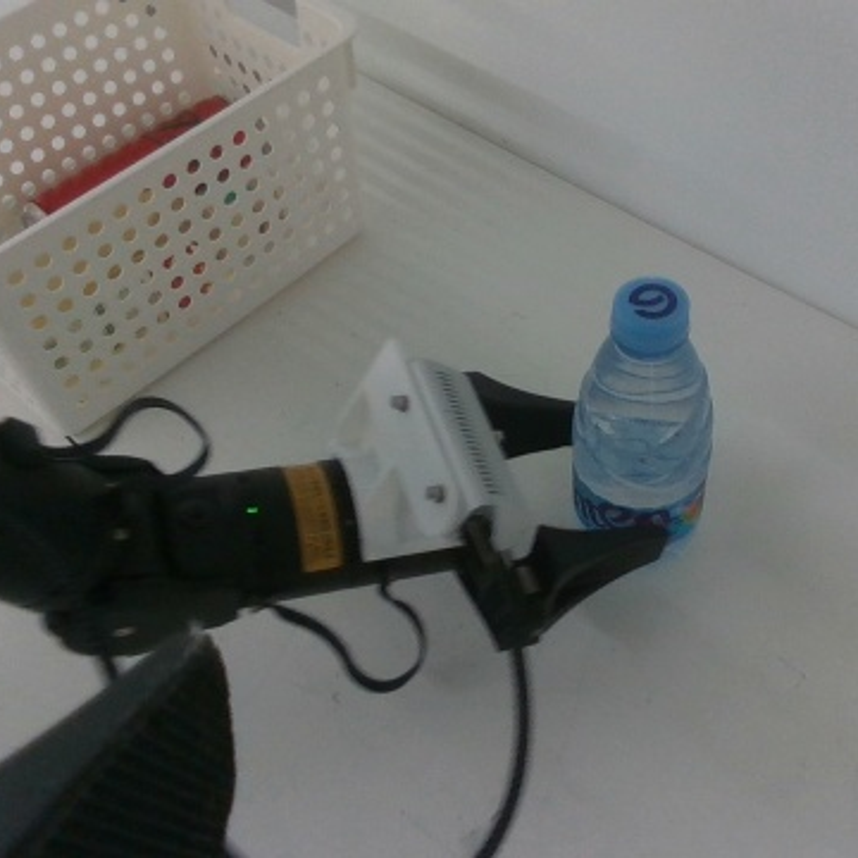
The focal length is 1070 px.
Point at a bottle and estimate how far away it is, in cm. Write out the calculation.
Pixel: (647, 396)
Edge pixels: (577, 401), (710, 412)
Span in pixels = sqrt((710 - 577)**2 + (412 - 401)**2) = 133 px
Real span ~ 5.7 cm
Depth = focal length * real span / span in pixels = 1070 * 5.7 / 133 = 45.9 cm
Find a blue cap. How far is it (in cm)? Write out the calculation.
Pixel: (651, 306)
Edge pixels: (649, 277), (649, 356)
Span in pixels = 356 - 277 = 79 px
Real span ~ 3.2 cm
Depth = focal length * real span / span in pixels = 1070 * 3.2 / 79 = 43.3 cm
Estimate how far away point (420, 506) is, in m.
0.41
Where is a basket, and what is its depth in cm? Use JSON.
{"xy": [84, 296], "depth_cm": 53.8}
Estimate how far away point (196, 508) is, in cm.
40.6
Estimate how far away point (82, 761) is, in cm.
8.8
